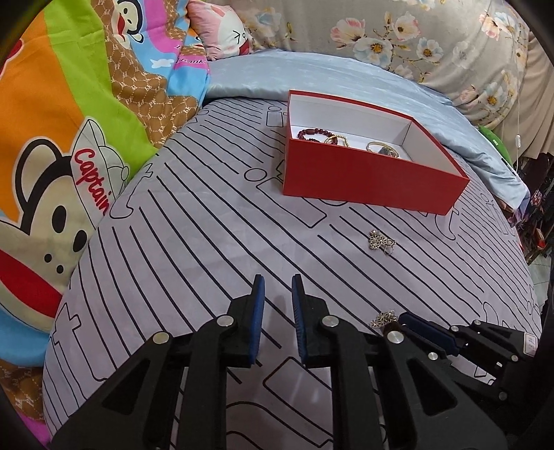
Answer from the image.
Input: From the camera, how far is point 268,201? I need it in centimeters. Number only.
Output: 21.2
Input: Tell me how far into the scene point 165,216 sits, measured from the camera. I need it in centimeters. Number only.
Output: 19.0
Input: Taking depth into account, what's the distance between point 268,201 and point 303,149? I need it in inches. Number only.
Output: 2.5
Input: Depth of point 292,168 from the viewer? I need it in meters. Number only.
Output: 0.193
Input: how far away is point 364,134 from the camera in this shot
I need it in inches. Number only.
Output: 13.0
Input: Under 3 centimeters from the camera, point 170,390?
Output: no
